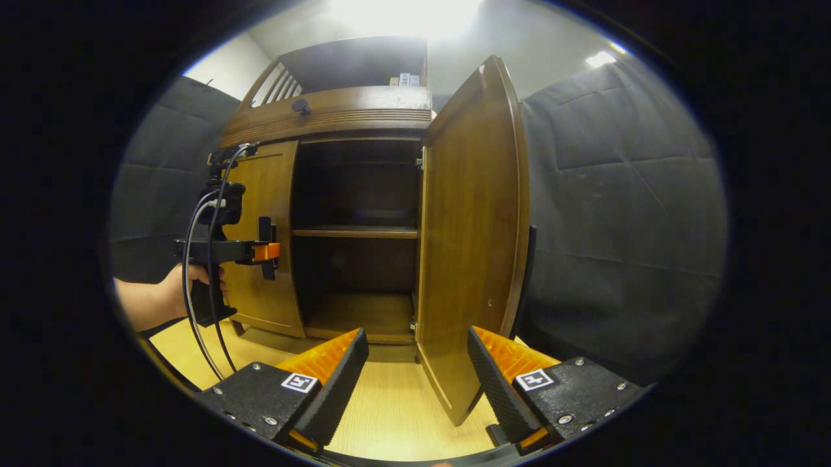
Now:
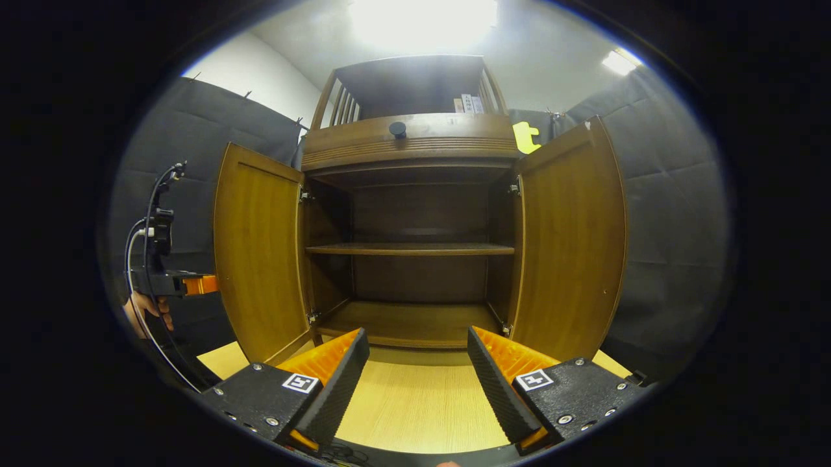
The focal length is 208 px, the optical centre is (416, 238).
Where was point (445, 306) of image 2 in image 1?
[366, 293]
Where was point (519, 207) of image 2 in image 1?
[421, 184]
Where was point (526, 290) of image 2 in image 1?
[426, 280]
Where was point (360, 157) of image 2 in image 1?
[267, 136]
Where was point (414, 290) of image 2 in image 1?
[336, 275]
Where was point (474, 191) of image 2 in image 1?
[399, 171]
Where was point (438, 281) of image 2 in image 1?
[360, 267]
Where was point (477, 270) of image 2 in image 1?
[400, 256]
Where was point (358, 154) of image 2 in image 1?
[266, 133]
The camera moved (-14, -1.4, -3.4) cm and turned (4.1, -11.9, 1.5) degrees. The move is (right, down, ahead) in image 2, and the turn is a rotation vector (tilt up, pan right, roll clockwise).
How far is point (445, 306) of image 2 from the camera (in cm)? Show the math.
Same point in image 1: (366, 293)
Lens distortion: too large to triangulate
Depth by eye ≈ 78.2 cm
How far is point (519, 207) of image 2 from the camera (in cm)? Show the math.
Same point in image 1: (421, 184)
Lens distortion: too large to triangulate
Depth by eye ≈ 43.1 cm
